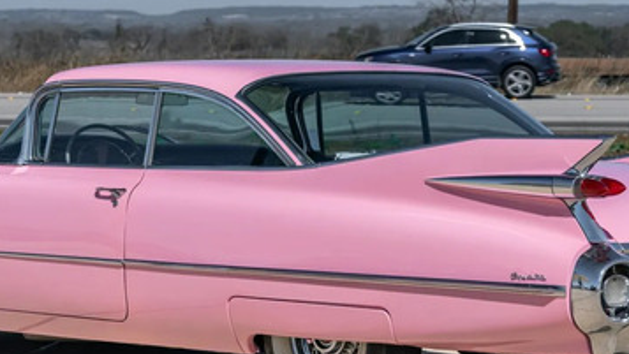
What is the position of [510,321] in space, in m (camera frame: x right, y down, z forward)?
(0.71, 0.52, 7.04)

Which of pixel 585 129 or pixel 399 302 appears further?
pixel 585 129

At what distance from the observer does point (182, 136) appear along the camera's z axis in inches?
328

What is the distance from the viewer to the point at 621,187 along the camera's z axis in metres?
7.24

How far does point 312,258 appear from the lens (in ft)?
24.7

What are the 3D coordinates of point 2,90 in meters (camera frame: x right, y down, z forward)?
(-6.82, -1.89, 42.76)

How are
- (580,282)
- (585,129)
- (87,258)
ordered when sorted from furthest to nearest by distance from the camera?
1. (585,129)
2. (87,258)
3. (580,282)

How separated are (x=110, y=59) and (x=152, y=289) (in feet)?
127

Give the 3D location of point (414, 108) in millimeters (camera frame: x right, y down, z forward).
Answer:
(432, -296, 8397)

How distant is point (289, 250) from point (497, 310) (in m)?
0.95

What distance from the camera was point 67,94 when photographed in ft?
29.2

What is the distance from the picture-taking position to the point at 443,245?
719cm

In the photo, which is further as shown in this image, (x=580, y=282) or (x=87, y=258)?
(x=87, y=258)

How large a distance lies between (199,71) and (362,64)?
0.77 meters

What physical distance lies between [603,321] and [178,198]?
2023 mm

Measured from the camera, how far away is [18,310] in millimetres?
8657

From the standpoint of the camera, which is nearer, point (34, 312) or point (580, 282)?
point (580, 282)

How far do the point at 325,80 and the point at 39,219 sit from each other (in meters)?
1.40

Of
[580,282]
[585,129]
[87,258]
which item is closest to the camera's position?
[580,282]

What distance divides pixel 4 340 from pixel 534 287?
13.8ft

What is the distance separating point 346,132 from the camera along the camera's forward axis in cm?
821

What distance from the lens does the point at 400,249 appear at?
7.29 m

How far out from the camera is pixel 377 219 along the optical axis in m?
7.37
